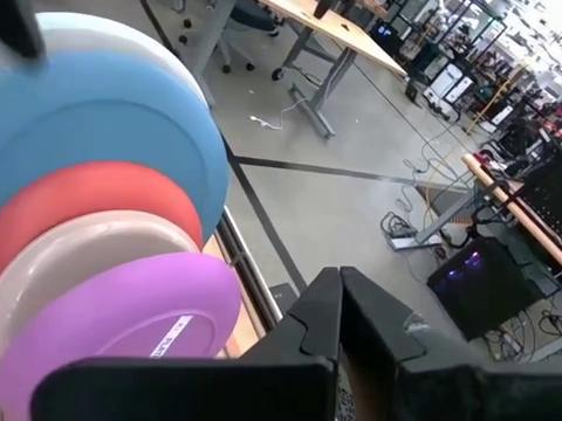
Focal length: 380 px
how far behind the point at (513, 308), depth-wise, is the point at (425, 39)? Tell me briefly.
Close to 2.91 m.
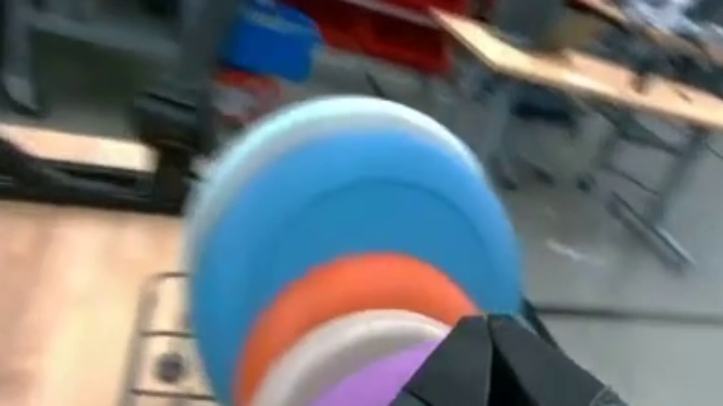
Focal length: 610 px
how far behind the point at (699, 399), depth-wise, is the point at (71, 13)? Tell me briefly.
Close to 0.66 m.
